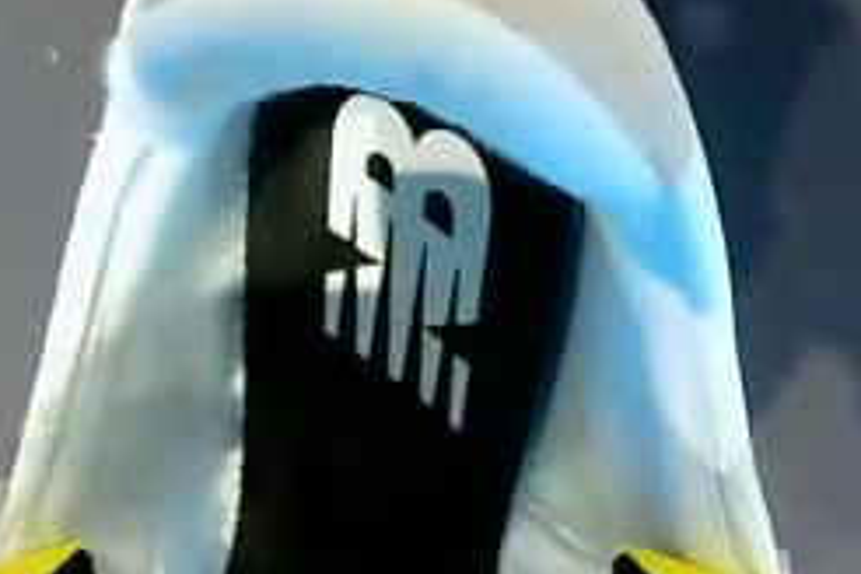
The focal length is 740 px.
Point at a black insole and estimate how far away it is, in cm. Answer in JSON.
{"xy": [411, 260], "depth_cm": 12.9}
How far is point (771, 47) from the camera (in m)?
0.146
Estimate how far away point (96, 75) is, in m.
0.172
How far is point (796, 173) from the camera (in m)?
0.152
